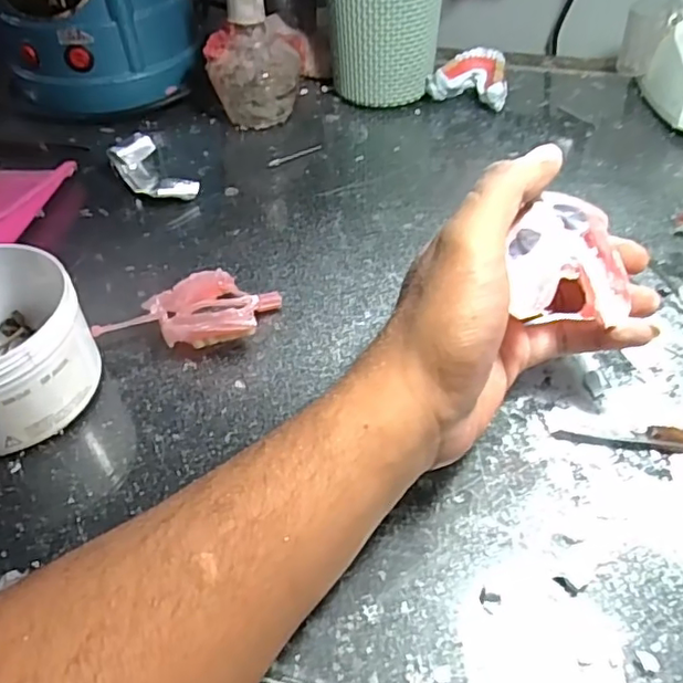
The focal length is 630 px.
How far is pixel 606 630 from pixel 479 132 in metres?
0.404

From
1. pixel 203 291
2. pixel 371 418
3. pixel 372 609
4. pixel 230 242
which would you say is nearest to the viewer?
pixel 371 418

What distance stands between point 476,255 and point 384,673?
159 mm

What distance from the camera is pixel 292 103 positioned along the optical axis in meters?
0.537

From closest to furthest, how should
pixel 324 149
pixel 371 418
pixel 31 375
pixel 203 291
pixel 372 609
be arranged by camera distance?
1. pixel 371 418
2. pixel 372 609
3. pixel 31 375
4. pixel 203 291
5. pixel 324 149

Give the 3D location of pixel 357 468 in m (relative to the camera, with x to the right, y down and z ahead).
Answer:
(0.006, 0.044, 0.220)

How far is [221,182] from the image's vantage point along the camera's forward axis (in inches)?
18.68

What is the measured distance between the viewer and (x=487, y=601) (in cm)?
24.8

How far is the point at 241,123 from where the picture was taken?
533 millimetres

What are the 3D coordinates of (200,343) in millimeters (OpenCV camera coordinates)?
(-76, 1, 339)

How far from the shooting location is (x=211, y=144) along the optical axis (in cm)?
51.9

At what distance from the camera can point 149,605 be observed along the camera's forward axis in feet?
0.625

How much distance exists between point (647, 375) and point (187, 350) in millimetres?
247

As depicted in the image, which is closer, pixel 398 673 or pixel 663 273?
pixel 398 673

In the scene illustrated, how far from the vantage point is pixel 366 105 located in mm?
552

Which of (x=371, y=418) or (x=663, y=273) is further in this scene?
(x=663, y=273)

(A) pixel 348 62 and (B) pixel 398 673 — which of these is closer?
(B) pixel 398 673

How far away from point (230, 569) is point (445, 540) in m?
0.107

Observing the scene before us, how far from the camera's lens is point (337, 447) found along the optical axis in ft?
0.718

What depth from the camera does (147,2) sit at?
52.4cm

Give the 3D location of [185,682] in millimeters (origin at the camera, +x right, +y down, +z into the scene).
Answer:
(-47, 102, 188)

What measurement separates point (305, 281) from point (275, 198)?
96 millimetres

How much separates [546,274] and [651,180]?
0.854 feet
